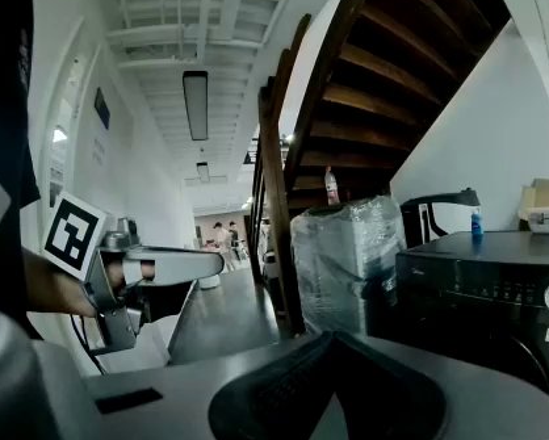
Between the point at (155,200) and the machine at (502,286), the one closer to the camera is the machine at (502,286).
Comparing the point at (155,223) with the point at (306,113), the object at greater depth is the point at (155,223).
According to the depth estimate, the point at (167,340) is 170 centimetres from the camera.
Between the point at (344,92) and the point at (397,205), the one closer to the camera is the point at (397,205).
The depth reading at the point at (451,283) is 37 centimetres.
